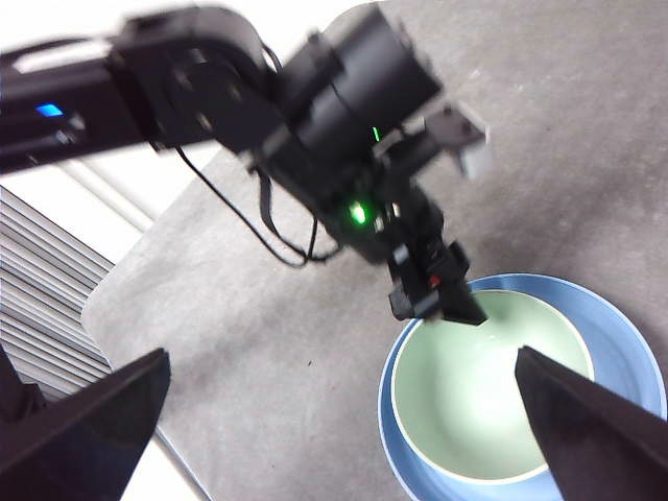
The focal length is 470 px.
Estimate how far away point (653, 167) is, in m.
0.412
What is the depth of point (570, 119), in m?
0.492
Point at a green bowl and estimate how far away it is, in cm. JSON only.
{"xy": [460, 414], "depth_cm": 36.8}
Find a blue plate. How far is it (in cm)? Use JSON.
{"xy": [624, 364], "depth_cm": 32.9}
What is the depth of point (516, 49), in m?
0.605
